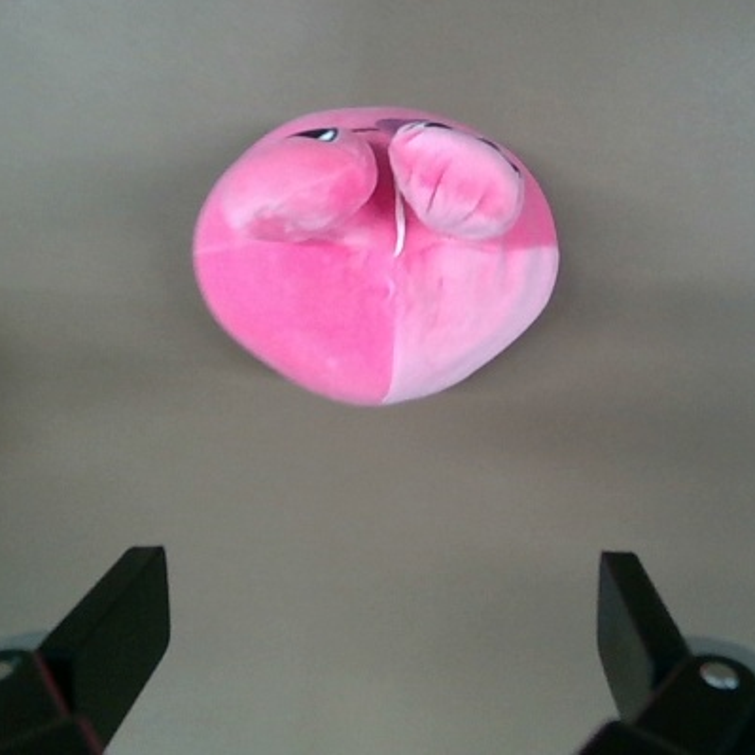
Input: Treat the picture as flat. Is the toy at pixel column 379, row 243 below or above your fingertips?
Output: above
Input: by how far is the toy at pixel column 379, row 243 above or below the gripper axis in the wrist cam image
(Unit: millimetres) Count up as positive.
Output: +68
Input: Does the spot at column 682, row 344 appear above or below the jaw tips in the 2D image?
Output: above
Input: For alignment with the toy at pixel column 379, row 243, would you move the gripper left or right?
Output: left
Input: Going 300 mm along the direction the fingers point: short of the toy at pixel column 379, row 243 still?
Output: no
